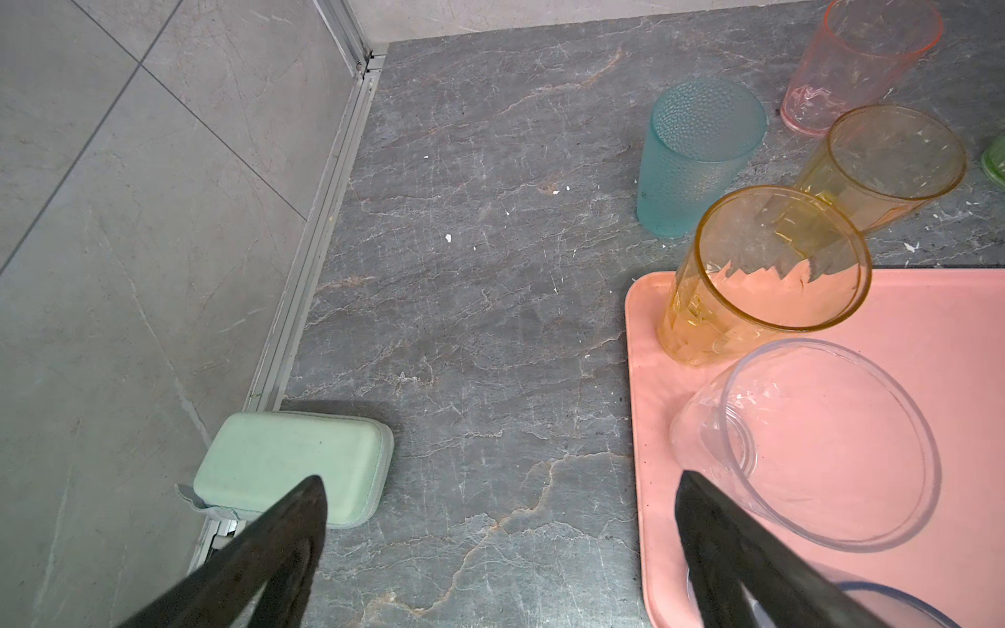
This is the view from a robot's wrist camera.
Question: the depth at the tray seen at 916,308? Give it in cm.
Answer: 29.3 centimetres

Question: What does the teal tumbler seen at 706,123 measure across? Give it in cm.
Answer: 7.5 centimetres

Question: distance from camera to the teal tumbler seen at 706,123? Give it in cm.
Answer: 26.6 centimetres

